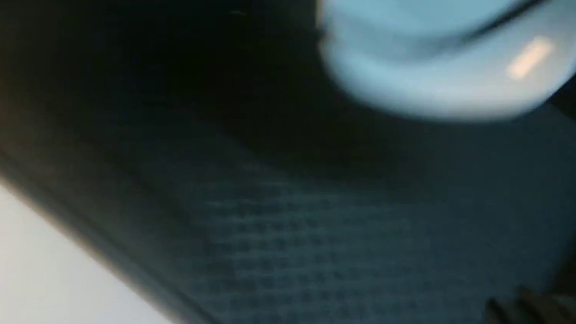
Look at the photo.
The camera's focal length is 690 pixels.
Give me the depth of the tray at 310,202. 41.3 cm
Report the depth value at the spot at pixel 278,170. 41.7 cm
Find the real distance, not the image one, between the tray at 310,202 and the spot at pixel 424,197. 7.1 cm
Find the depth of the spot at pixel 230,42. 43.7 cm
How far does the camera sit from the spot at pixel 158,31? 43.3 cm
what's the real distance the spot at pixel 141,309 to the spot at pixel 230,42 17.2 cm
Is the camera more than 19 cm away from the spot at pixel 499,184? yes
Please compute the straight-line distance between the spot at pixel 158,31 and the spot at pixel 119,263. 14.6 cm
